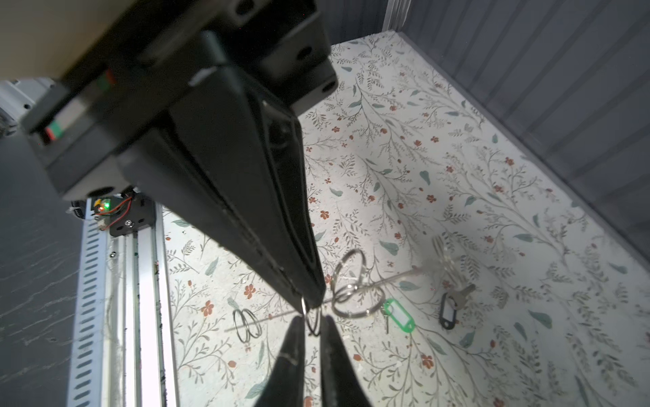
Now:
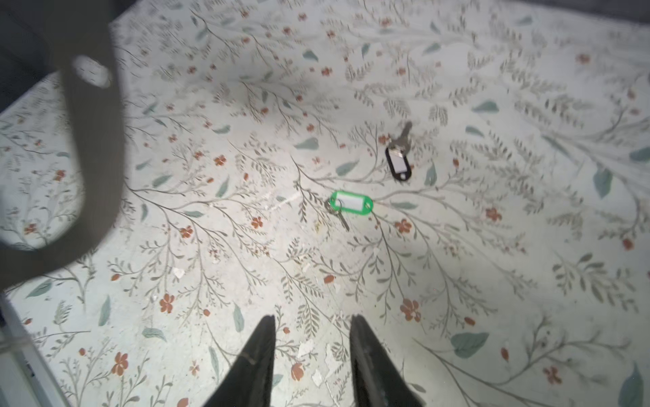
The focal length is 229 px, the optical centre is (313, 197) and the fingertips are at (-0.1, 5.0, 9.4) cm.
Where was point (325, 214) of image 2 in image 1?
[377, 309]
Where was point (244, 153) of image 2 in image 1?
[342, 221]
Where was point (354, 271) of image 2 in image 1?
[377, 366]
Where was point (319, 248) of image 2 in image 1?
[361, 330]
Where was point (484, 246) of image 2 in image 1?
out of view
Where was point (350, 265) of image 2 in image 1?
[376, 359]
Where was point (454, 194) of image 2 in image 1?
[478, 366]
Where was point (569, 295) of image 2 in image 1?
out of view
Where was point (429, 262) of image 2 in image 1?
[431, 401]
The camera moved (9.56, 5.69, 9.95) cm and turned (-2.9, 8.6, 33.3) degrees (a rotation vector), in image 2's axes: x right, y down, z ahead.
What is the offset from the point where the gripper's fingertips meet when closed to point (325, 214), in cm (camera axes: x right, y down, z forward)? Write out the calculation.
In image 1: (377, 309)
Lens distortion: small, but non-square pixels can throw off triangulation
Depth ≈ 26.0 cm
Right of the camera = (x - centre x) × depth / focal length = (325 - 313) × 26.0 / 229 = 1.4 cm
Down from the camera = (y - centre y) × depth / focal length = (214 - 197) × 26.0 / 229 = 1.9 cm
Offset = (right, down, depth) - fingertips = (1.4, 1.9, 26.0) - (-0.1, 5.0, 9.4) = (1.5, -3.1, 16.6) cm
Between the fingers? no
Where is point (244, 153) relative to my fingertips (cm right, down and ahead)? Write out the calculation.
In image 1: (342, 221)
Lens distortion: small
With the camera's turn undone = (342, 221) rotated by (2.9, -8.6, -33.3) degrees = (314, 200)
Disparity in x = 314 - 244 = 70 px
Pixels from centre = 314 - 313 = 1 px
Depth = (focal length × move right - pixels from centre × move ahead) / disparity = (229 × 9.56 - 1 × 9.95) / 70 = (2189.24 - 9.95) / 70 = 2179.29 / 70 = 31.1 cm
Right of the camera ≈ -9.4 cm
Down from the camera ≈ -5.6 cm
Offset = (right, down, depth) - fingertips = (-9.4, -5.6, 31.1) - (-0.1, 5.0, 9.4) = (-9.3, -10.6, 21.7) cm
Between the fingers? no
